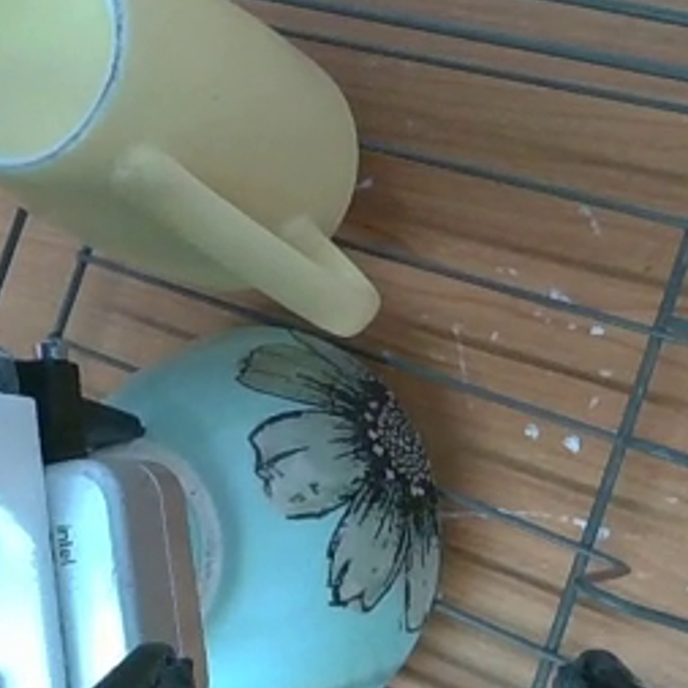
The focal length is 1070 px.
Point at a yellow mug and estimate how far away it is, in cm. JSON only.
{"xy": [153, 123], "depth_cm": 24.5}
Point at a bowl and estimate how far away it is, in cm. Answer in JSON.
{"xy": [303, 458], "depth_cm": 27.1}
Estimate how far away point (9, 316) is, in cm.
40.3
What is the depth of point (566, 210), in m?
0.321
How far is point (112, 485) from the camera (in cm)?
15.3
